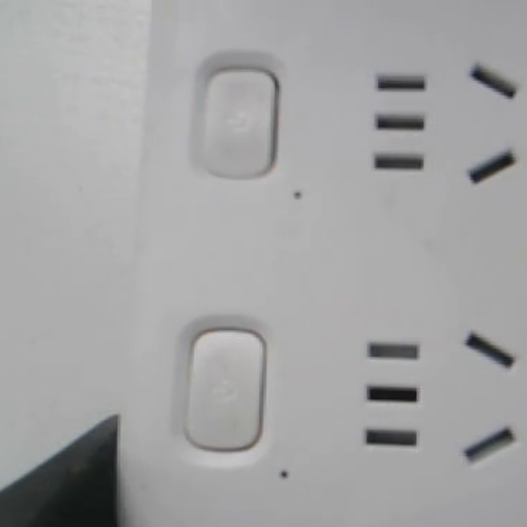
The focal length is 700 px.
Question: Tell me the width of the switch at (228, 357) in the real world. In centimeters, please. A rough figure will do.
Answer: It measures about 1 centimeter.

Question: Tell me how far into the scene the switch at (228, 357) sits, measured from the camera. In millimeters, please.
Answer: The camera is 99 millimeters from the switch at (228, 357).

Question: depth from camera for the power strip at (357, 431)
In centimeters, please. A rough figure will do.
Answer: About 10 centimeters.

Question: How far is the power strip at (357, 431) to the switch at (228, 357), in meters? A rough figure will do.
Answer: Looks like 0.02 meters.

